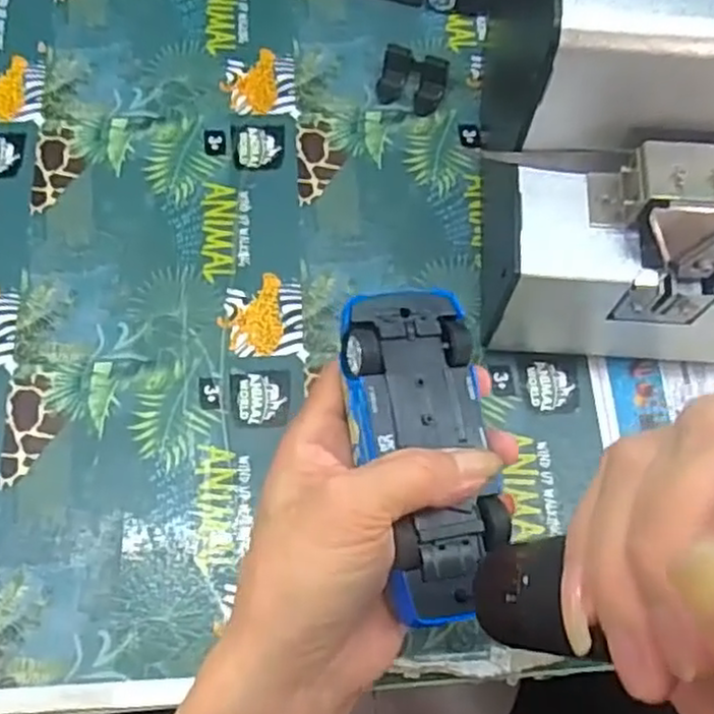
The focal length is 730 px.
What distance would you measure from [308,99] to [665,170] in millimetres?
216

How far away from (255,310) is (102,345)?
77 mm

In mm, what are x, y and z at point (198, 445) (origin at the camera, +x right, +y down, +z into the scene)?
(-74, 42, 340)

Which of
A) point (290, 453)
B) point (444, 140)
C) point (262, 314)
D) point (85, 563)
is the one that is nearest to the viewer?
point (290, 453)

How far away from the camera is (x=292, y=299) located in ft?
1.216

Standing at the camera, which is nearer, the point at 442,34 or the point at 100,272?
the point at 100,272

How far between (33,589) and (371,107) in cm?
30.4

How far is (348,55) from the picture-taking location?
1.415ft

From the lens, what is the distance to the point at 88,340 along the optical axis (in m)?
0.359

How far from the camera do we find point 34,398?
34.9cm

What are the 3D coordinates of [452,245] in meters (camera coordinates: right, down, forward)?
(0.050, -0.058, 0.385)

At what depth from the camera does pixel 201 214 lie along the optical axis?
0.388m

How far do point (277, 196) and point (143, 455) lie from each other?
0.154 meters

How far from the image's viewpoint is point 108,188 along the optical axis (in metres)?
0.393

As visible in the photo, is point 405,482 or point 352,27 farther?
point 352,27

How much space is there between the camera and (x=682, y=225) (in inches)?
11.03

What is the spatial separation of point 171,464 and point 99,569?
0.055 meters

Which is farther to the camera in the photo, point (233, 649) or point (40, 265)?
point (40, 265)

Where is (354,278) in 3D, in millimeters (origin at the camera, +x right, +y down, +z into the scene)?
(-1, -40, 376)

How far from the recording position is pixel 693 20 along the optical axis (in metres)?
0.251

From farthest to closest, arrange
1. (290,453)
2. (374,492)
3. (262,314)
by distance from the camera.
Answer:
(262,314) → (290,453) → (374,492)

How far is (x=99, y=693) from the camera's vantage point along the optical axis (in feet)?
0.981

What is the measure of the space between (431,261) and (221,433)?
5.50 inches
